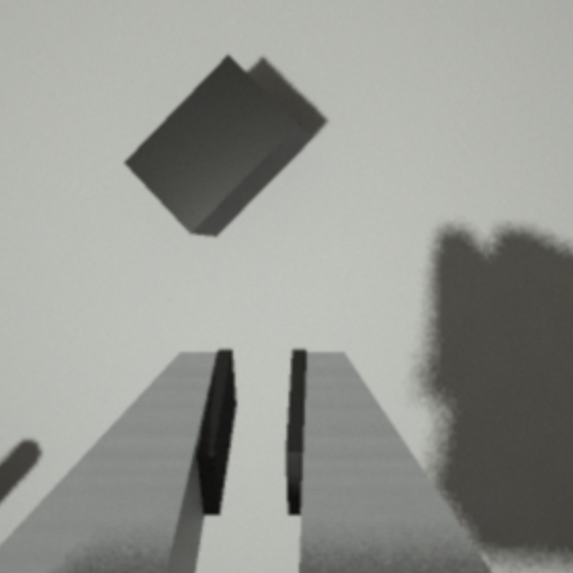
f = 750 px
**Question:** Checking: how far is the point at column 500, row 371 from my camera right now? Round it.
**Answer:** 26 cm

**Question:** Say the depth of the point at column 281, row 391. Round it.
**Answer:** 28 cm

**Question:** please estimate depth for the block at column 217, row 150
Round it.
**Answer:** 25 cm

**Question:** How far into the scene is the point at column 340, row 164, counting from the camera? Round it.
**Answer:** 27 cm

**Question:** I'd like to know the distance between the block at column 217, row 150 and the point at column 281, row 391. Round it.
**Answer:** 9 cm

**Question:** Along the viewing direction, how far away is the point at column 557, row 541? Round it.
**Answer:** 26 cm

